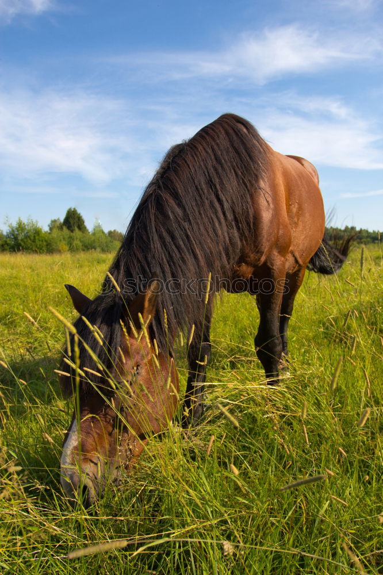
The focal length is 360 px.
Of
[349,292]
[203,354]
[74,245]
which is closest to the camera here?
[203,354]

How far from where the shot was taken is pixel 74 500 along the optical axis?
1.33m

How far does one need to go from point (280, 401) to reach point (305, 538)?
0.70 m

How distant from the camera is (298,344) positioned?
12.2ft

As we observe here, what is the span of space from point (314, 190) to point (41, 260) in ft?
24.3

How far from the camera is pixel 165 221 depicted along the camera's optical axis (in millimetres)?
1904

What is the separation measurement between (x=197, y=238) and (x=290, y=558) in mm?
1447

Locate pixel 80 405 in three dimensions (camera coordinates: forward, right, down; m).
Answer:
(1.57, -0.49, 0.52)

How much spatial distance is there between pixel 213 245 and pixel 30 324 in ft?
11.6

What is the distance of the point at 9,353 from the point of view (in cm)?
409

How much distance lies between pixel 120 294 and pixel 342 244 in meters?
4.57

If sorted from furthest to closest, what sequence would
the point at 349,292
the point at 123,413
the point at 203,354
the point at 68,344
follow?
the point at 349,292 → the point at 203,354 → the point at 123,413 → the point at 68,344

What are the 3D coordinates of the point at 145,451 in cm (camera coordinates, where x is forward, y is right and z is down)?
(158, -20, 72)

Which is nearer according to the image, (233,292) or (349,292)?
(233,292)

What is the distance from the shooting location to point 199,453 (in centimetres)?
155

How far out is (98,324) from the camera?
5.11ft

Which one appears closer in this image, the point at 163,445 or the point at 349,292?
the point at 163,445

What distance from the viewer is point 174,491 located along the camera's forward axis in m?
1.25

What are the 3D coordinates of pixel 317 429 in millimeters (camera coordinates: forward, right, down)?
(1592, 563, 632)

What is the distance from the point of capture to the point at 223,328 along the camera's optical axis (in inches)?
162

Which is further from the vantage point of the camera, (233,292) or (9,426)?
(233,292)

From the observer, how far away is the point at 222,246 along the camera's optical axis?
2.19m

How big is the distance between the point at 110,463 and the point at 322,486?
2.74 ft
